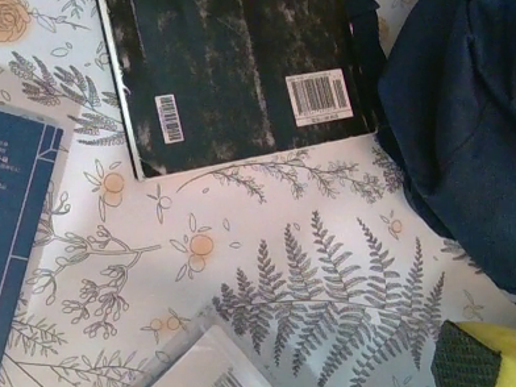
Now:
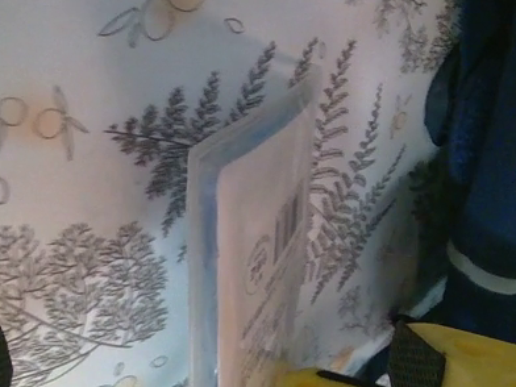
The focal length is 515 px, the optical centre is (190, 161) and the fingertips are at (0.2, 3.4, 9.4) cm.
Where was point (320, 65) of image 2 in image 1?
[301, 233]
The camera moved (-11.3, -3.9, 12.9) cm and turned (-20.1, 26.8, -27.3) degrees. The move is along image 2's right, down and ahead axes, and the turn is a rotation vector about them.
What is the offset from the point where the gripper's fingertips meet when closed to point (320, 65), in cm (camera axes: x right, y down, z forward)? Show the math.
Same point in image 1: (301, 233)
Lens distortion: small
Corrected for the turn = (301, 233) rotated by (20.1, -26.8, 27.3) degrees = (60, 39)
Shift in x = 60 - 320 = -260 px
Pixels from centre = 60 - 190 = -130 px
Depth = (focal length * move right - pixels from centre * move ahead) / shift = (515 * (-11.3) - (-130) * 12.9) / (-260) = (-5819.5 - (-1677)) / (-260) = -4142.5 / (-260) = 15.9 cm
Right of the camera = (x - centre x) * depth / focal length = (320 - 190) * 15.9 / 515 = 4.0 cm
Down from the camera = (y - centre y) * depth / focal length = (65 - 161) * 15.9 / 515 = -3.0 cm
From the fingertips = (right, down, depth) - fingertips = (4.0, -3.0, 15.9) - (0.2, 3.4, 9.4) = (3.8, -6.4, 6.5) cm
Would the fingertips close on that exact spot? no
